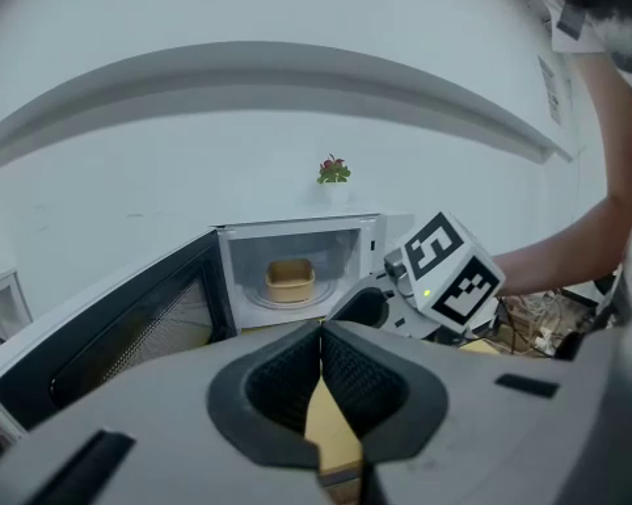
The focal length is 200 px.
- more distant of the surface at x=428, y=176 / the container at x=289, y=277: The surface at x=428, y=176.
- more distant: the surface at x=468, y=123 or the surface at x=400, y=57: The surface at x=468, y=123.
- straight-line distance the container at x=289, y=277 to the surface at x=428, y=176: 75.3cm.
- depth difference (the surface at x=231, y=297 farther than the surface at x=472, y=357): 33.7cm.
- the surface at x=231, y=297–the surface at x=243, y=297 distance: 9.5cm.
